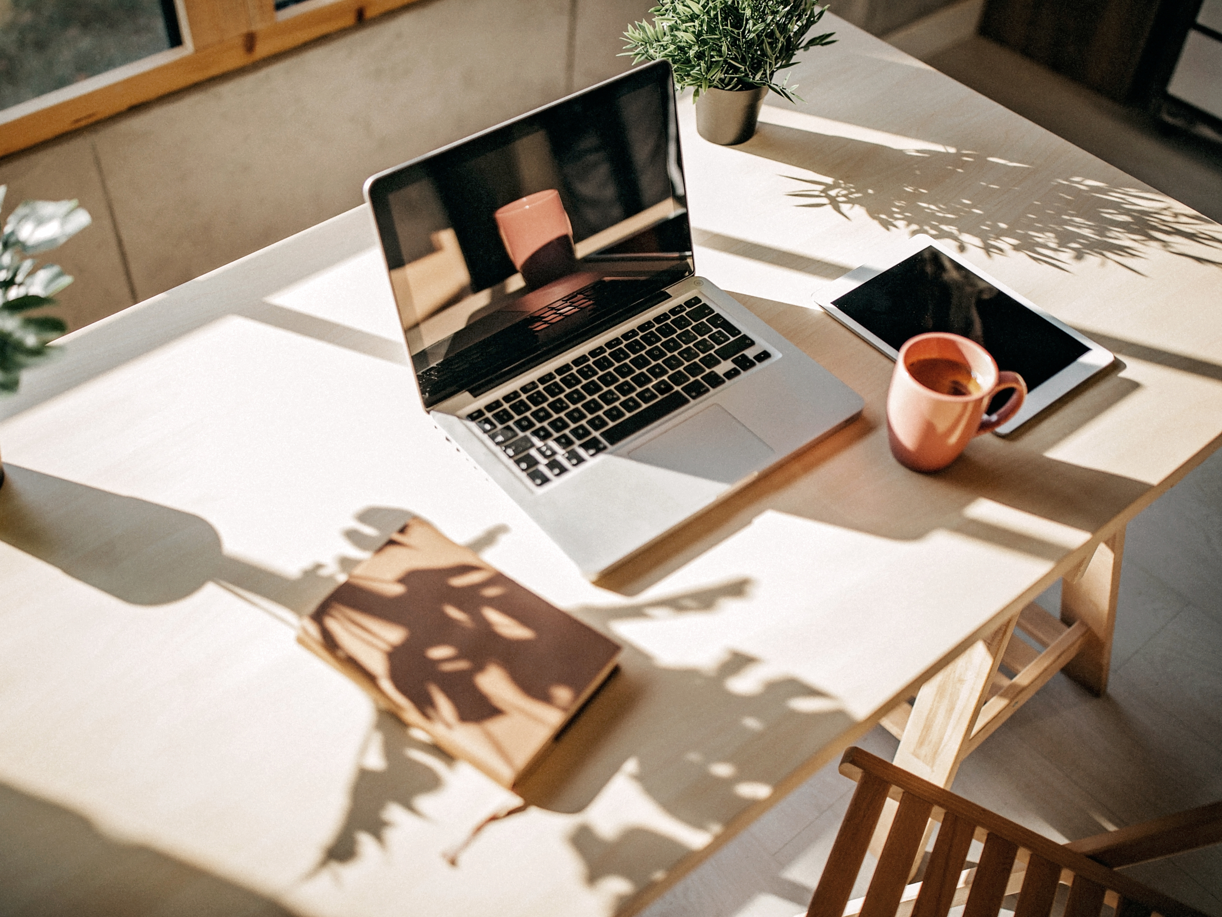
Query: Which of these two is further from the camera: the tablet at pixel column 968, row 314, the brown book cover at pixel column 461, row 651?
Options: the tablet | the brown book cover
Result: the tablet
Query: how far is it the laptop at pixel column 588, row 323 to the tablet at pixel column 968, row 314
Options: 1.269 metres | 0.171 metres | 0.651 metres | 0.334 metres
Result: 0.334 metres
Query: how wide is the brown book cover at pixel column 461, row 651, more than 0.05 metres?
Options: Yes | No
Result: Yes
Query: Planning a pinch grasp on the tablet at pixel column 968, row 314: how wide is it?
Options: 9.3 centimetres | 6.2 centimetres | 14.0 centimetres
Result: 14.0 centimetres
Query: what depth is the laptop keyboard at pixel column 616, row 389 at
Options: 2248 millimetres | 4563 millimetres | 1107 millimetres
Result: 1107 millimetres
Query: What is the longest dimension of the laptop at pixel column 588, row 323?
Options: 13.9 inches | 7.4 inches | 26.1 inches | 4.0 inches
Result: 13.9 inches
